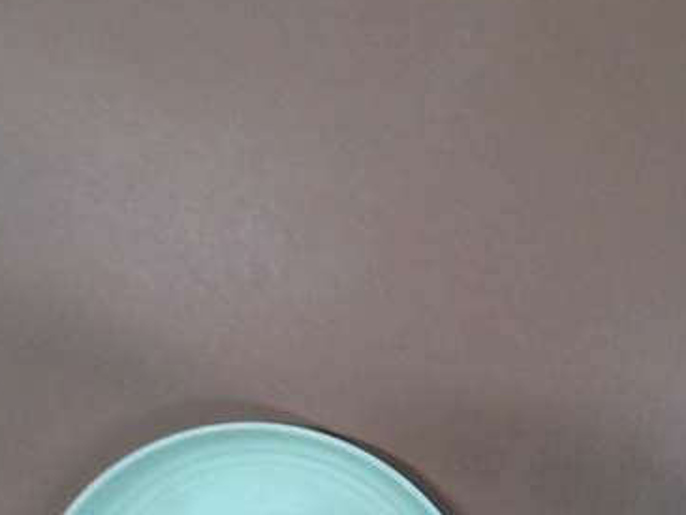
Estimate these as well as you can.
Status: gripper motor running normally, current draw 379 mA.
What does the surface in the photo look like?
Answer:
It is a plain, smooth surface of a muted greyish-brown colour.
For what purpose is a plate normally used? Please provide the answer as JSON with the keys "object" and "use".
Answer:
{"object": "plate", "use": "holding or serving food"}
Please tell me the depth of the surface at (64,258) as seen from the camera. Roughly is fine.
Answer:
approximately 34 centimeters
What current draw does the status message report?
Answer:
379 mA
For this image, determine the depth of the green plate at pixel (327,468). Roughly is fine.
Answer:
approximately 31 centimeters
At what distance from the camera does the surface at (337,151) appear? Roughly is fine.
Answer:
approximately 33 centimeters
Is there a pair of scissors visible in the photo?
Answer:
No, there is no pair of scissors visible in the photo.
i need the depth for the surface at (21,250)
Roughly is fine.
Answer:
approximately 34 centimeters
